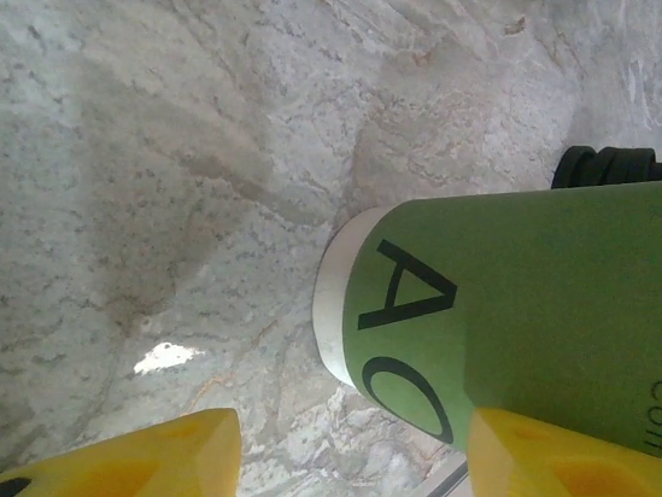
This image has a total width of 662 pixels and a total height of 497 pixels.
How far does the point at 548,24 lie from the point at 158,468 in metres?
0.27

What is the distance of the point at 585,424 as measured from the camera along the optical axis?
7.6 centimetres

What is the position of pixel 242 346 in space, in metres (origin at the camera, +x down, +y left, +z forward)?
(0.025, 0.023, 0.122)

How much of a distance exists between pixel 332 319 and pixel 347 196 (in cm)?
3.8

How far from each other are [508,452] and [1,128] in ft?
0.32

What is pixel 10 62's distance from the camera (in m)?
0.08

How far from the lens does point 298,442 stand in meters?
0.14

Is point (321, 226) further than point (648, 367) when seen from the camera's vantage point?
Yes

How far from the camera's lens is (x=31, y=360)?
8.7cm

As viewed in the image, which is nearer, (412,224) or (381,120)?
(412,224)

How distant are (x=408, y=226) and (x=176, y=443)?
74mm

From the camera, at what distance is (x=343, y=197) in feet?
0.47

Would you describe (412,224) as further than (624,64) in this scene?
No

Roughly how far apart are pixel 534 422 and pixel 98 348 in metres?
0.08

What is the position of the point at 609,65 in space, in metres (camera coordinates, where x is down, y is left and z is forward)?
(-0.131, -0.200, 0.332)

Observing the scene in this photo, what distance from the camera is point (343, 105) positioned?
0.14 meters

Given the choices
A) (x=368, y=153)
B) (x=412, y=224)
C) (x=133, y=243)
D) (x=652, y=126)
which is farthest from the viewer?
(x=652, y=126)

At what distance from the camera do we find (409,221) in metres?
0.12

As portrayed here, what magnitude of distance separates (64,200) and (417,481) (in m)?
0.17

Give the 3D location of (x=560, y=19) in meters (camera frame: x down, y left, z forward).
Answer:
(-0.126, -0.126, 0.256)

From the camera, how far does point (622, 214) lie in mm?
82

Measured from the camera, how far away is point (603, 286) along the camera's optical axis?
0.08m

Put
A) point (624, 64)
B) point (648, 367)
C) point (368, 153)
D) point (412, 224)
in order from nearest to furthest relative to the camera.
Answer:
point (648, 367), point (412, 224), point (368, 153), point (624, 64)
